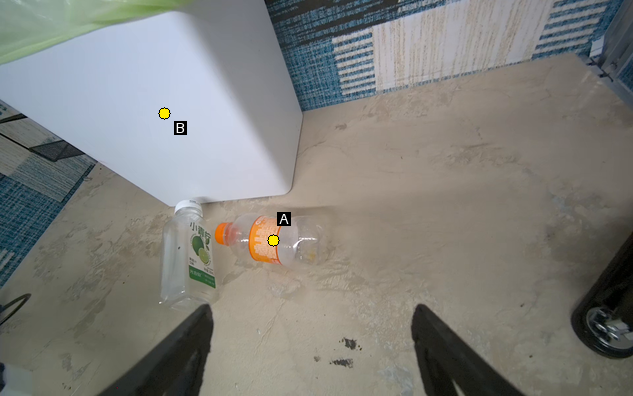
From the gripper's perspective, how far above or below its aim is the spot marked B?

5.2 centimeters up

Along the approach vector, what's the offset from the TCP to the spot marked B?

19.9 centimeters

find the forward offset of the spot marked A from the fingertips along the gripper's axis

15.3 centimeters

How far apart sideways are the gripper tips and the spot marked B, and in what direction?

16.2 centimeters left

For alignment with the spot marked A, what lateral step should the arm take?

4.4 centimeters left

